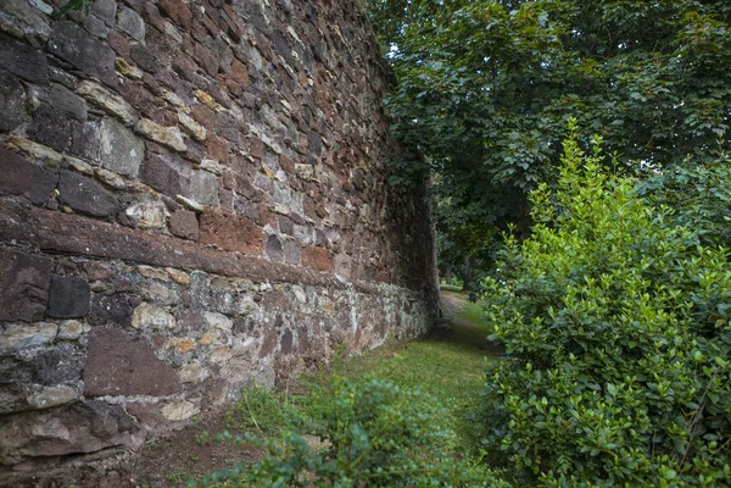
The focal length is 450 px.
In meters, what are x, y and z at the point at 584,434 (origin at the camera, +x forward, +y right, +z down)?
(2.41, 1.18, 1.02)

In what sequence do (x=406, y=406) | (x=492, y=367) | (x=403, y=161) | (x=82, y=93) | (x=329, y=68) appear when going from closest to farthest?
(x=406, y=406), (x=82, y=93), (x=492, y=367), (x=329, y=68), (x=403, y=161)

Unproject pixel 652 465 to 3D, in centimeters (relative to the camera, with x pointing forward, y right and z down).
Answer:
(217, 138, 107)

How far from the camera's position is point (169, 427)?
2.39 m

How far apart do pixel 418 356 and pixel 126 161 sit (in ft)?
14.9

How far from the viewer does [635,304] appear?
8.57ft

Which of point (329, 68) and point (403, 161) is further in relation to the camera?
point (403, 161)

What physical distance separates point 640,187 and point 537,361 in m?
2.08

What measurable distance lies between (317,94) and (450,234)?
6.17 metres

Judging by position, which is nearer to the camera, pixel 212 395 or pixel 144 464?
pixel 144 464

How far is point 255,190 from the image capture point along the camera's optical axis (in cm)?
342

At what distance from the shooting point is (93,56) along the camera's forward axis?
7.00ft

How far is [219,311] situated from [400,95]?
4.85 meters

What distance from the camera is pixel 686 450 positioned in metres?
2.25

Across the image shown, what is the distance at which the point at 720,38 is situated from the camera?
5.41 meters

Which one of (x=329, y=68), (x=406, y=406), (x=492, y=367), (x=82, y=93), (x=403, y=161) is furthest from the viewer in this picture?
(x=403, y=161)

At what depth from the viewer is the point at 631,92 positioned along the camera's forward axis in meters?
5.86

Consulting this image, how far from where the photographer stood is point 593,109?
623 cm

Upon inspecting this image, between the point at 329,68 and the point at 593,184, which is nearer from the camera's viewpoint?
the point at 593,184

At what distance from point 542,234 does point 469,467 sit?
73.9 inches

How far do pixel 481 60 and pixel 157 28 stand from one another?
533cm

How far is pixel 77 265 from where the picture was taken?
1979mm

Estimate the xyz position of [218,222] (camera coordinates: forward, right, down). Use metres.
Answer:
(2.96, -0.97, -0.14)
